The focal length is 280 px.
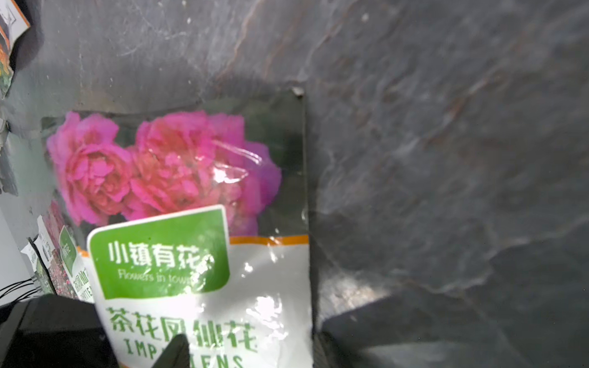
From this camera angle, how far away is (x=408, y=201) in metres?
0.069

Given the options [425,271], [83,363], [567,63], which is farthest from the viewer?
[83,363]

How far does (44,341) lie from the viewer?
0.120 meters

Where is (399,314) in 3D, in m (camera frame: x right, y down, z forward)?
(0.027, 0.032, 0.079)

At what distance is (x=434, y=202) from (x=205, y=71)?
0.077m

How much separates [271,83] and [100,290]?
10.1cm

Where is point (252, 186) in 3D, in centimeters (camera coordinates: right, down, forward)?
(-1.3, 0.1, 8.2)

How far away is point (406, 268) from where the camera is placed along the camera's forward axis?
0.243 ft

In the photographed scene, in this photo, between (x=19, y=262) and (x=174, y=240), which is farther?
(x=19, y=262)

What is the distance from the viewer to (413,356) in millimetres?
80

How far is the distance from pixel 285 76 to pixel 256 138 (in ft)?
0.057

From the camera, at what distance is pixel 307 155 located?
0.263 feet

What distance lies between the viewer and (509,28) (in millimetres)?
53

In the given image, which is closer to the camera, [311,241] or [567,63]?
[567,63]

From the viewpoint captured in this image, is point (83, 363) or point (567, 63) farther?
point (83, 363)

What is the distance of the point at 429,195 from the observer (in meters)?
0.067

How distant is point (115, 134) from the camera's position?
0.085 m

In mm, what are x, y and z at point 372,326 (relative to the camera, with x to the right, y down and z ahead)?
(22, 38, 85)

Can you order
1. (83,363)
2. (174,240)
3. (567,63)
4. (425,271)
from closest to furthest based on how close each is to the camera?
1. (567,63)
2. (425,271)
3. (174,240)
4. (83,363)

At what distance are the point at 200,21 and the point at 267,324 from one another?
97 millimetres

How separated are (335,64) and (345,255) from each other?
0.048m

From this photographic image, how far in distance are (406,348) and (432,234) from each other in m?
0.033

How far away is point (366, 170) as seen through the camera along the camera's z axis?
2.85 inches
